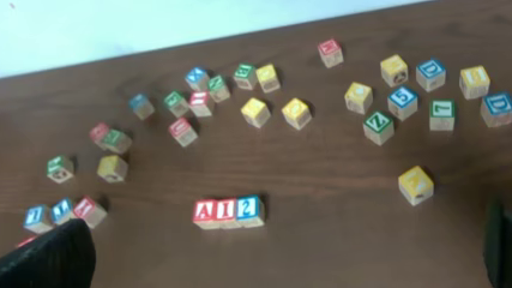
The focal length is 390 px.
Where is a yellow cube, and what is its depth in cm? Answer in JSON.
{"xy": [395, 69], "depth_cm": 57.6}
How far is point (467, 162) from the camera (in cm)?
49.4
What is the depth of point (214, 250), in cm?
51.9
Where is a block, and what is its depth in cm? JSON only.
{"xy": [474, 77], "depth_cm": 52.9}
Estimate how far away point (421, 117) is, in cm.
55.0
